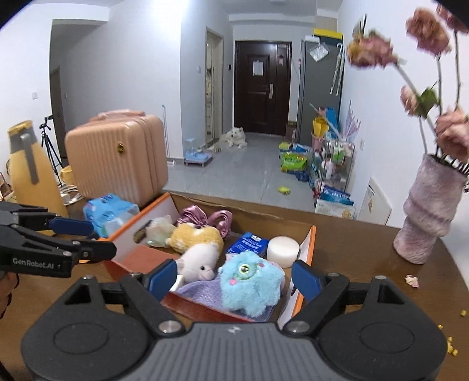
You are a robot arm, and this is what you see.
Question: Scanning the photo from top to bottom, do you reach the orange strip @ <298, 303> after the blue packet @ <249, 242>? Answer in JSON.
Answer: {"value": "yes"}

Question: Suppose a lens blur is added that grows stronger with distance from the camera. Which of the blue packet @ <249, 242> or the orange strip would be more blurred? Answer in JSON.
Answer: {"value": "the blue packet"}

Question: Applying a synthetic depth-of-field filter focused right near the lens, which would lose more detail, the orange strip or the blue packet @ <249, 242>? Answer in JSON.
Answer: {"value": "the blue packet"}

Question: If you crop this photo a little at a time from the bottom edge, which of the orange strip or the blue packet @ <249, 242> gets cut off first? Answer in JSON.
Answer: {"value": "the orange strip"}

